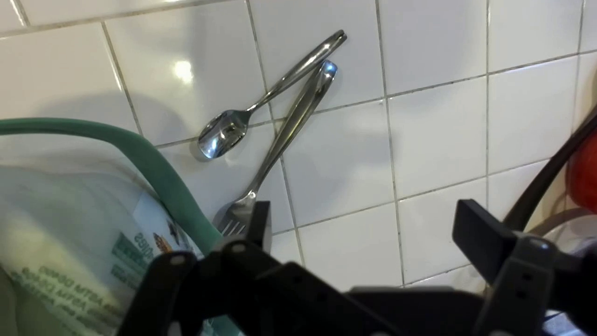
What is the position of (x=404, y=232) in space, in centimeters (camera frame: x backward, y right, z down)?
(-38.4, 11.6, 7.0)

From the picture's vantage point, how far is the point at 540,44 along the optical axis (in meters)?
0.349

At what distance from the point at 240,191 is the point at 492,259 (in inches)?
9.27

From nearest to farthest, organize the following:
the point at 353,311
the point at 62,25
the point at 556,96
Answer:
1. the point at 353,311
2. the point at 62,25
3. the point at 556,96

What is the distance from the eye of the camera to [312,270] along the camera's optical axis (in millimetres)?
372

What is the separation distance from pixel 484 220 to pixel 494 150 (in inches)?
11.14

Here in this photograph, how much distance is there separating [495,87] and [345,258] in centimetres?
23.7

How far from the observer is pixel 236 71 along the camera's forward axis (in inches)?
11.50

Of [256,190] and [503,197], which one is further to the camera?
[503,197]

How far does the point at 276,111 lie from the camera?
0.310 meters

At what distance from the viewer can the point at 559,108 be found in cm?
37.9

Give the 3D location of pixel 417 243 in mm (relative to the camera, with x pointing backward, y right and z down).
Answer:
(-393, 133, 84)

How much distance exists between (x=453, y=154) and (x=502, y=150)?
0.062 metres

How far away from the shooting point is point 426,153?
1.176ft

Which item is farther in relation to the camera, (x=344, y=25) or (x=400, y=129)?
(x=400, y=129)

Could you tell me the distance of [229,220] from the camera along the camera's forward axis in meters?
0.330

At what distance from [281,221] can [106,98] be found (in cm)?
18.9

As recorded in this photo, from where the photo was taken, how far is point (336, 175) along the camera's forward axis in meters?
0.343

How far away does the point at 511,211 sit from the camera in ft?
1.348

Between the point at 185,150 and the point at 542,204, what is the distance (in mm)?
421

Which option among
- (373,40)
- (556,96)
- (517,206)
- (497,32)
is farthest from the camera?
(517,206)

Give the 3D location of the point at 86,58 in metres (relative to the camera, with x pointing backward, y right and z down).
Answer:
(-0.265, -0.167, -0.087)

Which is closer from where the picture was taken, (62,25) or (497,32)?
(62,25)
